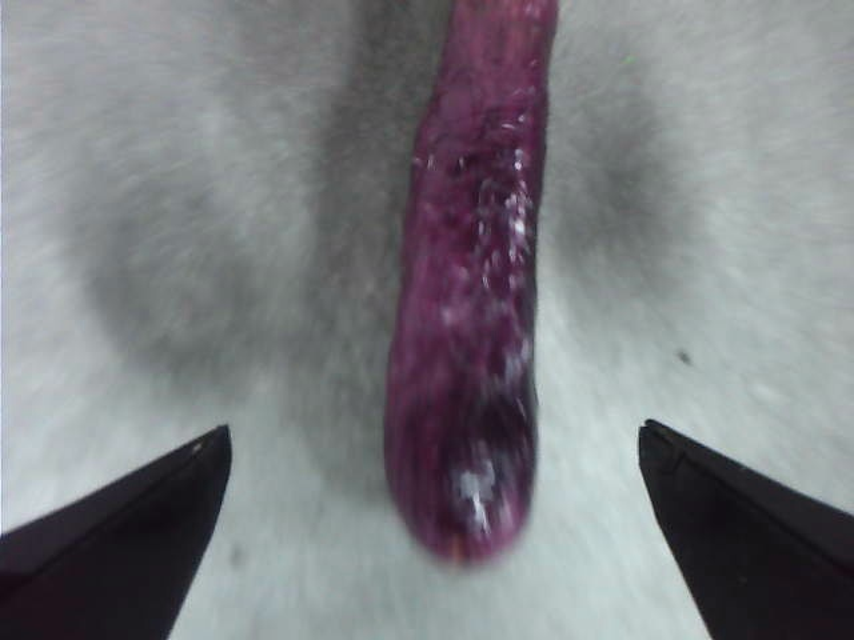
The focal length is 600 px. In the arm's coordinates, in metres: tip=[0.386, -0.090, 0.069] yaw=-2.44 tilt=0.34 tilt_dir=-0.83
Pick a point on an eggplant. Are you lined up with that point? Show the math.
Eggplant: at (474, 307)
Going straight down, the gripper lands at: (437, 425)
Error right in the picture ~ 0.010 m
Error up in the picture ~ 0.030 m
Picture right, in the arm's axes = (cos(yaw), sin(yaw)) = (cos(-2.44), sin(-2.44)) = (-0.764, -0.645)
Picture up, in the arm's axes = (-sin(yaw), cos(yaw)) = (0.645, -0.764)
Move = error right * picture right + error up * picture up = 0.010 * (-0.764, -0.645) + 0.030 * (0.645, -0.764) = (0.012, -0.029) m
Goal = tip + move = (0.386, -0.090) + (0.012, -0.029) = (0.398, -0.119) m
Length of the move = sqrt(0.012**2 + (-0.029)**2) = 0.031 m
Lined up (within 0.02 m)? 0.031 >= 0.02, so no
